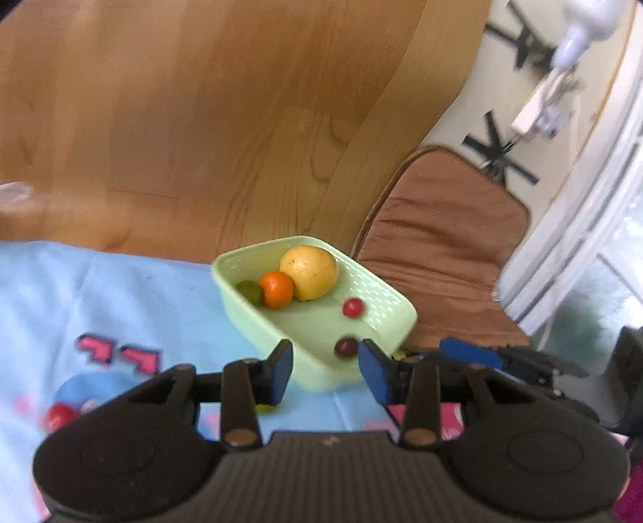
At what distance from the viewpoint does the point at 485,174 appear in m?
0.412

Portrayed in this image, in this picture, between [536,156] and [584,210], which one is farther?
[584,210]

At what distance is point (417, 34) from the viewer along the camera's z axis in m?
0.246

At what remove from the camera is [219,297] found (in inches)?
11.82

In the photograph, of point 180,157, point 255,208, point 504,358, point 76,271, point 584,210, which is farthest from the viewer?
point 584,210

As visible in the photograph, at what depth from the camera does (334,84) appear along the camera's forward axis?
0.277m

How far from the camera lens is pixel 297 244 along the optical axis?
0.368 meters

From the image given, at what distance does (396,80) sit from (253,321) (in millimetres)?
284

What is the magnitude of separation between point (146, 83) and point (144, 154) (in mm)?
81

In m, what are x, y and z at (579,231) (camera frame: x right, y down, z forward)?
(0.554, -0.074, 0.478)

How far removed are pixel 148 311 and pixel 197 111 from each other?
0.661ft

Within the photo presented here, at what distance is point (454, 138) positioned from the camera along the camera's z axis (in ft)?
1.229

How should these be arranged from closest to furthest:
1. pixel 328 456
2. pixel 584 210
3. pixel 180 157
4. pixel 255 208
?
1. pixel 328 456
2. pixel 180 157
3. pixel 255 208
4. pixel 584 210

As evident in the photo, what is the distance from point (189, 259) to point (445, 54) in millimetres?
386

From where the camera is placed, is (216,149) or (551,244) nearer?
(216,149)

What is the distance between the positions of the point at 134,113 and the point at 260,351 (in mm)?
274

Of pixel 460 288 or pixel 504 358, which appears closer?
pixel 504 358

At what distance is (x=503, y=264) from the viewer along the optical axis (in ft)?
1.888

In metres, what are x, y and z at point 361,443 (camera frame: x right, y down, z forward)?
(0.008, 0.037, 0.053)

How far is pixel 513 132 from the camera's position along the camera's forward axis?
379 millimetres

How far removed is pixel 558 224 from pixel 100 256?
79.9 cm

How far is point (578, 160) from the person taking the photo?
45.7cm

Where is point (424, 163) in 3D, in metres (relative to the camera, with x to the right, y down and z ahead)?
(0.136, -0.132, 0.375)
